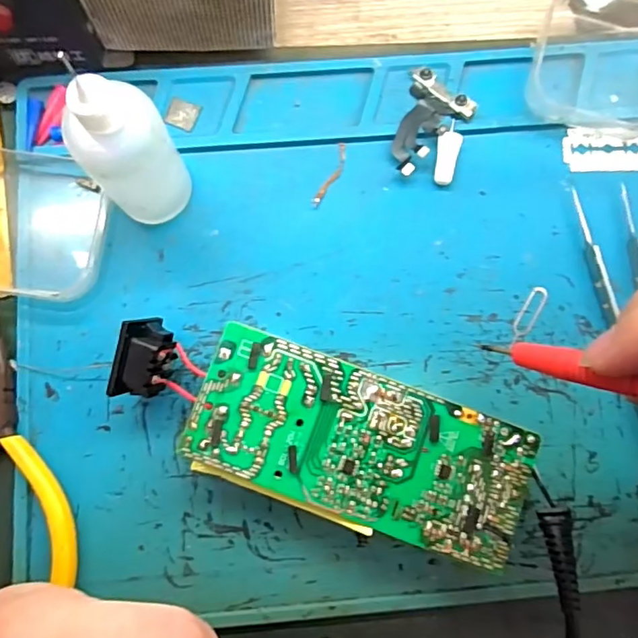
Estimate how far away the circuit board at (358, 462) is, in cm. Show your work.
Edge pixels: (198, 389), (522, 510)
True size ≈ 14.2 cm
Apparent size = √((522 − 198)² + (510 − 389)²) = 346 px
Focal length ≈ 540 px
Distance = focal length × true size ÷ apparent size = 540 × 14.2 ÷ 346 = 22.2 cm
